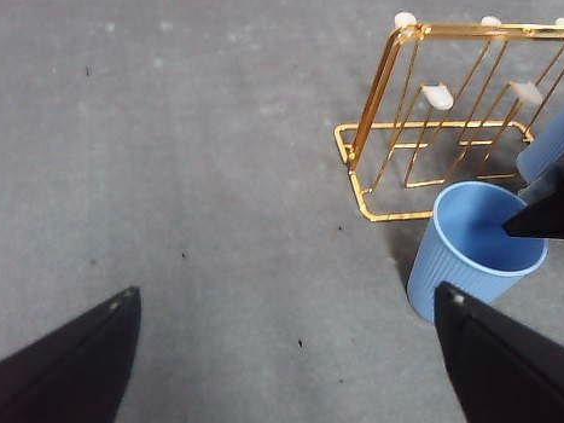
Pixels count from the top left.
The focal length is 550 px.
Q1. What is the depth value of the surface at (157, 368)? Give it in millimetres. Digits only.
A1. 409

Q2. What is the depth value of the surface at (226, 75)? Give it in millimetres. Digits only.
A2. 614

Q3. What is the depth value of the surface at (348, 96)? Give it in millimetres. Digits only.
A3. 621

